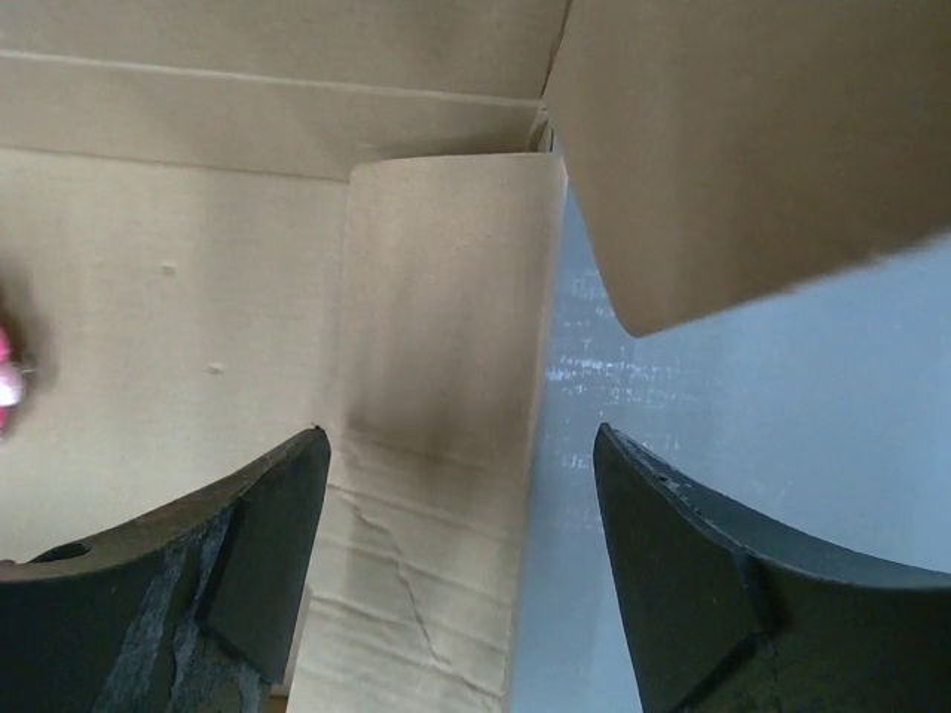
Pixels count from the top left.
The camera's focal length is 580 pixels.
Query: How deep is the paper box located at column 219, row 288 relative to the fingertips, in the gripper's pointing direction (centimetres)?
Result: ~6.0 cm.
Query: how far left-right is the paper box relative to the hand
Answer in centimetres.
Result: Left 8.0 cm.
